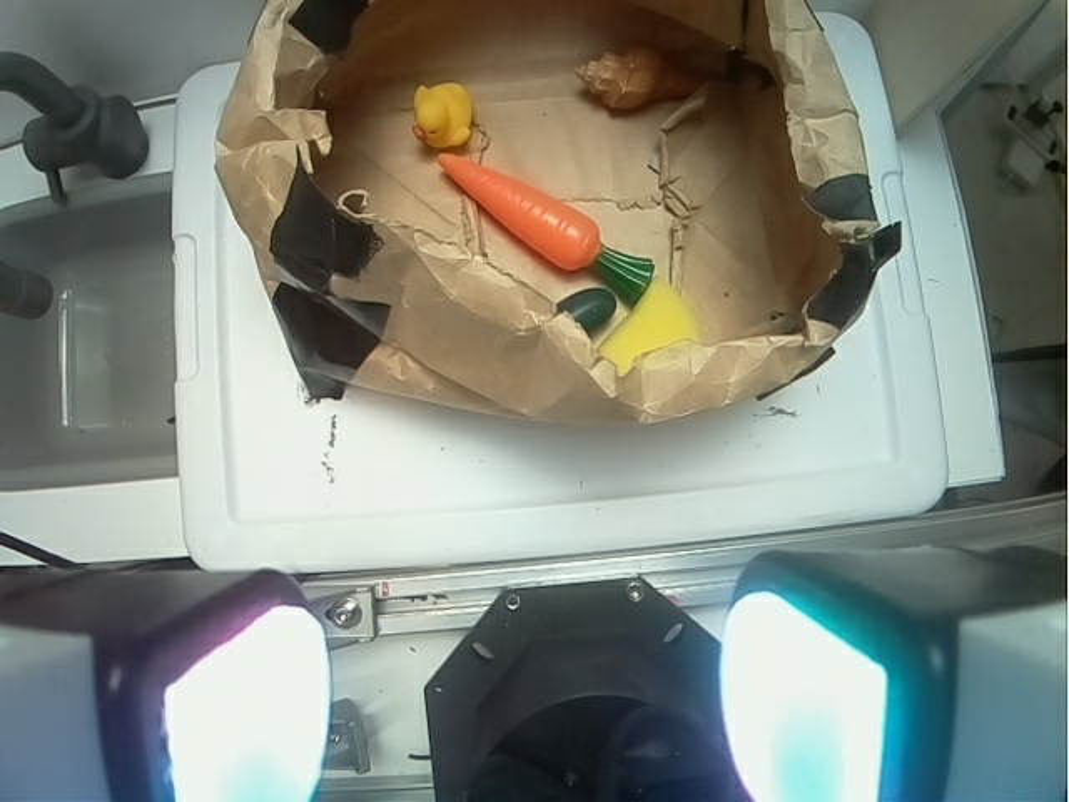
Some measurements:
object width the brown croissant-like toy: 3.1 cm
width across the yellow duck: 3.1 cm
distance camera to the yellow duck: 28.1 cm
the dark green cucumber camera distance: 27.9 cm
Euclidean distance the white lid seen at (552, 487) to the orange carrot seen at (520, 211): 14.2 cm
